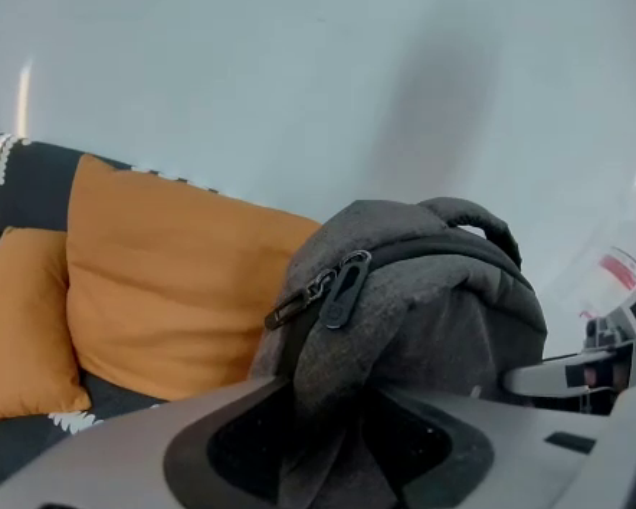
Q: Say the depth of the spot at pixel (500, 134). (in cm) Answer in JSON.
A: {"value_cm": 37.7}
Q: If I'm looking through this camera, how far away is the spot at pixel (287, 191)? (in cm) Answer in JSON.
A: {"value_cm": 43.6}
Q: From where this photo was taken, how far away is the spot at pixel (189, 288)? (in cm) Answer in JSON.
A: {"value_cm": 30.4}
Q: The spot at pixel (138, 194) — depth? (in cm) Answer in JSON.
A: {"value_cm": 27.8}
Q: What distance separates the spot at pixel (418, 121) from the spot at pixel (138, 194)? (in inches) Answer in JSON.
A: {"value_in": 20.0}
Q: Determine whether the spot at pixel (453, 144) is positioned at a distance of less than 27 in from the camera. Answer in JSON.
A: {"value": true}
